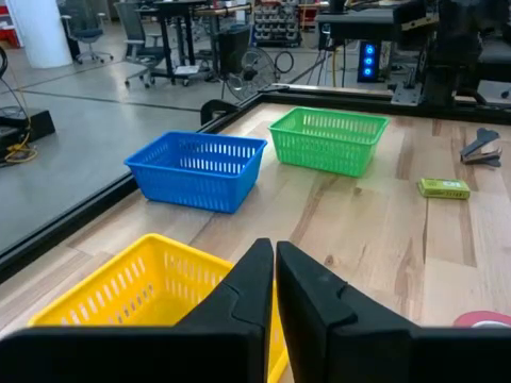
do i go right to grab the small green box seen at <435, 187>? yep
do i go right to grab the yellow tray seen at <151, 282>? nope
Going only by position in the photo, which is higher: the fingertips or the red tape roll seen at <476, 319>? the fingertips
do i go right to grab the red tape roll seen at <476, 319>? yep
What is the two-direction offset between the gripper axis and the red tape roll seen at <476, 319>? right: 15.4cm; down: 10.9cm
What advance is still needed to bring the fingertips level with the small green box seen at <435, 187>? 25.5cm
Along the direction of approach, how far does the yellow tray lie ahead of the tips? 15.6cm
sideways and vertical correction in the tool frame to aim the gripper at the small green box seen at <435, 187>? right: 19.9cm; down: 6.5cm
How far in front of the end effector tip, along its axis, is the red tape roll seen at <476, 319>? 9.9cm
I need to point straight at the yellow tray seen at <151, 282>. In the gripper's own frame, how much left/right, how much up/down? left: 8.8cm; down: 11.8cm
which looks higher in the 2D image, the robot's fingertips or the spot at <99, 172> the spot at <99, 172>
